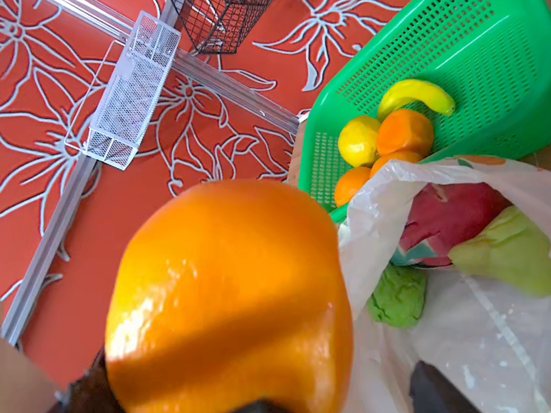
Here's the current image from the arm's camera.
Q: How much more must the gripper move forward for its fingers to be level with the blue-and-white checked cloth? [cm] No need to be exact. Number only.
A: No blue-and-white checked cloth in view.
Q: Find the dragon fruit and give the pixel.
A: x=449, y=214
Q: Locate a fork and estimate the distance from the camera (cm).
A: Fork not visible.
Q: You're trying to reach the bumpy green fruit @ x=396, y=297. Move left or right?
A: right
